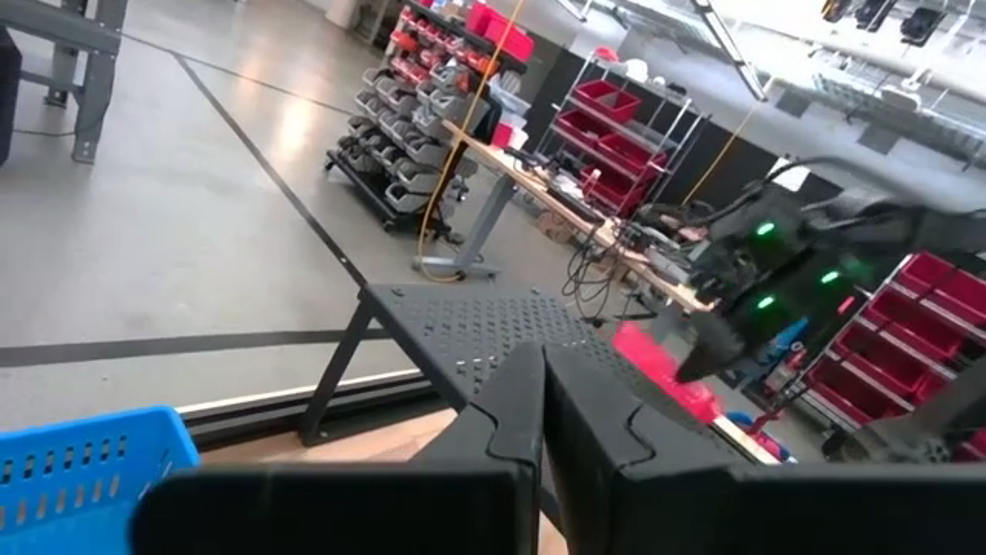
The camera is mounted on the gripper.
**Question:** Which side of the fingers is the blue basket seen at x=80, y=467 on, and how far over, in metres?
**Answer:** 0.213 m left.

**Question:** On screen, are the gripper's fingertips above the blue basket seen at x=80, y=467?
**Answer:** Yes.

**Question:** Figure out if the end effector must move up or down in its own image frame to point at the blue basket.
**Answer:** Down.

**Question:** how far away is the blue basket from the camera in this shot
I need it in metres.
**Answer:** About 0.241 m.

